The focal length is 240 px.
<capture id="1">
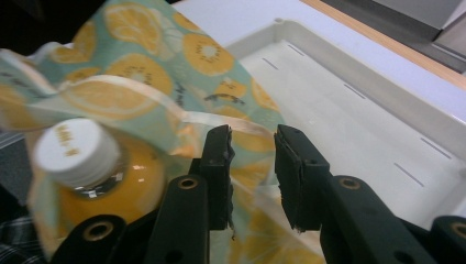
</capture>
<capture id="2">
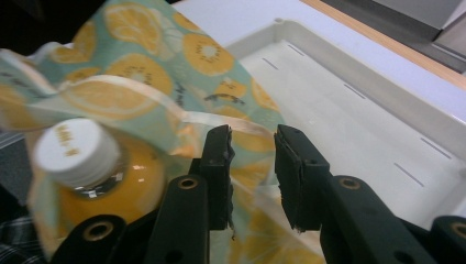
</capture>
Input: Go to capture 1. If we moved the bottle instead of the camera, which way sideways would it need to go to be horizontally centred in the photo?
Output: Right.
